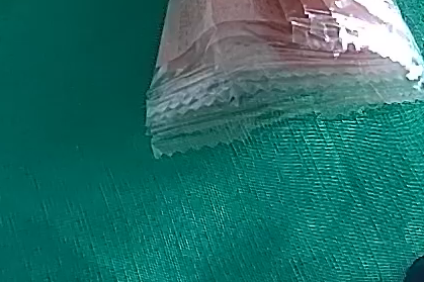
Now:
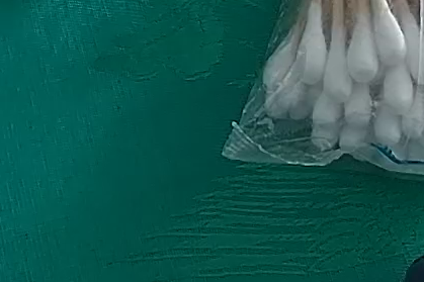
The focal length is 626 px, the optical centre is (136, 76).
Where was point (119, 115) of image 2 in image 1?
out of view
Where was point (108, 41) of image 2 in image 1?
out of view
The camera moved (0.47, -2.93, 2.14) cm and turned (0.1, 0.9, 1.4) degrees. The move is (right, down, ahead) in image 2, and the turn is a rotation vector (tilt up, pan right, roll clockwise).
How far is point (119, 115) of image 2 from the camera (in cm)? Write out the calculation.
In image 1: out of view, so can't triangulate
Depth by eye ≈ 13.5 cm
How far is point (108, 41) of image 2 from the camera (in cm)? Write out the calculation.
In image 1: out of view, so can't triangulate
Depth by eye ≈ 14.6 cm
